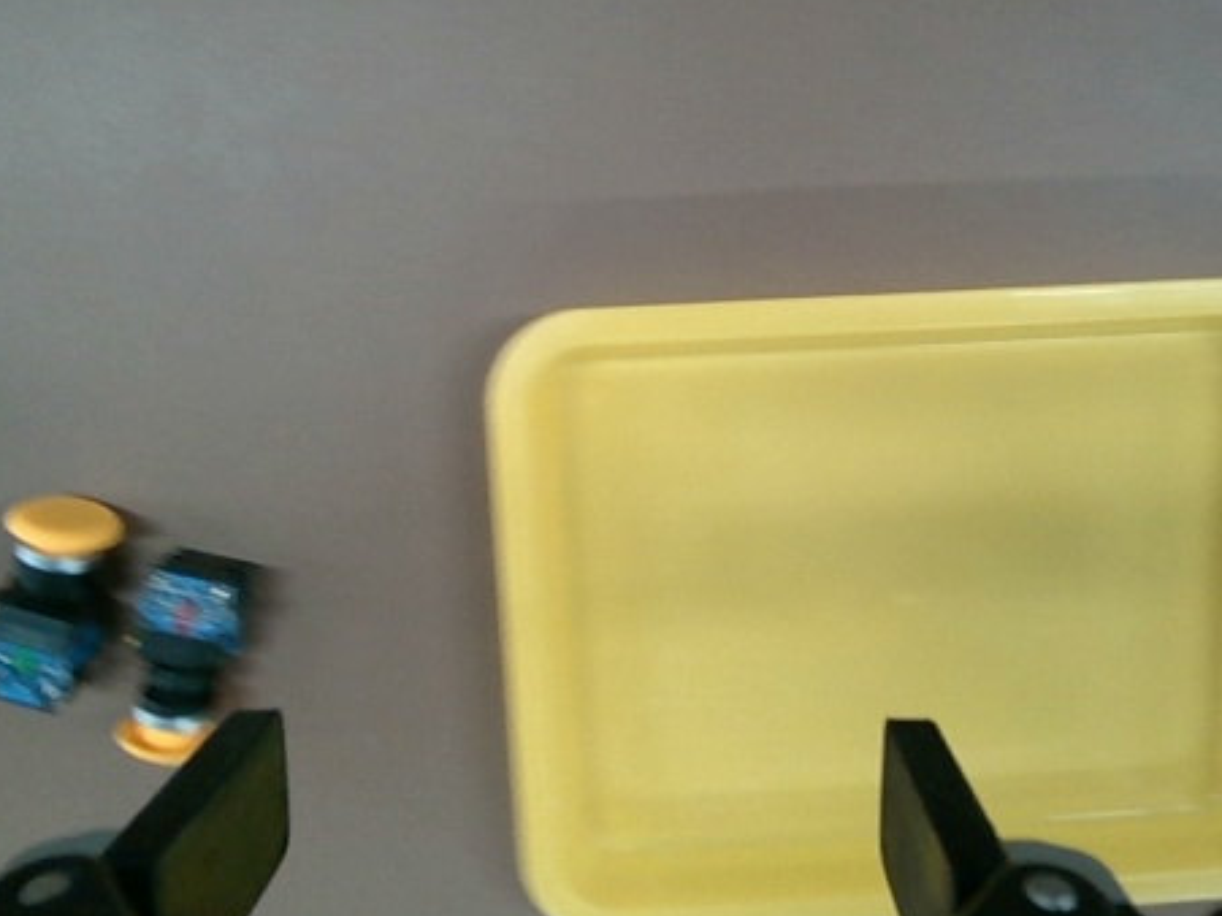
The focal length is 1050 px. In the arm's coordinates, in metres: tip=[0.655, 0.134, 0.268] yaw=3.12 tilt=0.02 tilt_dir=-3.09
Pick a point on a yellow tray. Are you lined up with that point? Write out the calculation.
Yellow tray: at (1028, 516)
Going straight down, the gripper lands at: (618, 436)
Gap right in the image: about 0.173 m
Gap up in the image: about -0.039 m
Image right, in the arm's axes = (cos(yaw), sin(yaw)) = (cos(3.12), sin(3.12)) = (-1.000, 0.022)
Image up, in the arm's axes = (-sin(yaw), cos(yaw)) = (-0.022, -1.000)
Move = gap right * image right + gap up * image up = 0.173 * (-1.000, 0.022) + (-0.039) * (-0.022, -1.000) = (-0.172, 0.043) m
New position = tip + move = (0.655, 0.134) + (-0.172, 0.043) = (0.483, 0.177) m
Distance to move = sqrt((-0.172)^2 + 0.043^2) = 0.177 m
Lined up (within 0.02 m)? 0.177 >= 0.02, so no
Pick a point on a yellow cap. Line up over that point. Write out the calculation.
Yellow cap: at (52, 524)
Going straight down, the gripper lands at: (618, 436)
Gap right in the image: about -0.219 m
Gap up in the image: about -0.026 m
Image right, in the arm's axes = (cos(yaw), sin(yaw)) = (cos(3.12), sin(3.12)) = (-1.000, 0.022)
Image up, in the arm's axes = (-sin(yaw), cos(yaw)) = (-0.022, -1.000)
Move = gap right * image right + gap up * image up = -0.219 * (-1.000, 0.022) + (-0.026) * (-0.022, -1.000) = (0.220, 0.021) m
New position = tip + move = (0.655, 0.134) + (0.220, 0.021) = (0.875, 0.155) m
Distance to move = sqrt(0.220^2 + 0.021^2) = 0.221 m
Lined up before the move (within 0.02 m)? 0.221 >= 0.02, so no
